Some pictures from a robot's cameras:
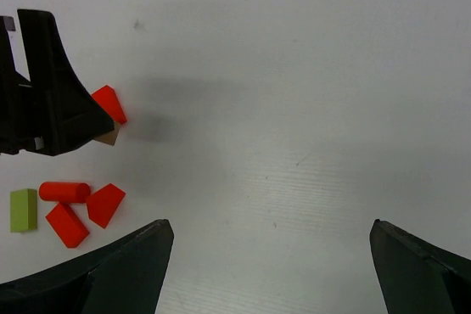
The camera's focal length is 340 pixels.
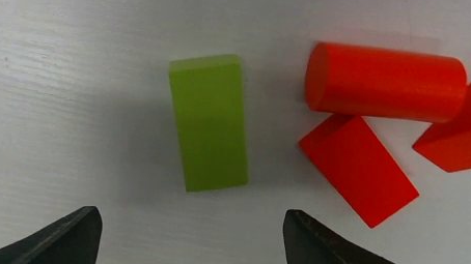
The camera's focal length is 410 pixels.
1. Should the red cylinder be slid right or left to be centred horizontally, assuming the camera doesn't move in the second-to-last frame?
right
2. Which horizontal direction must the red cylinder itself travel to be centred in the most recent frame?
left
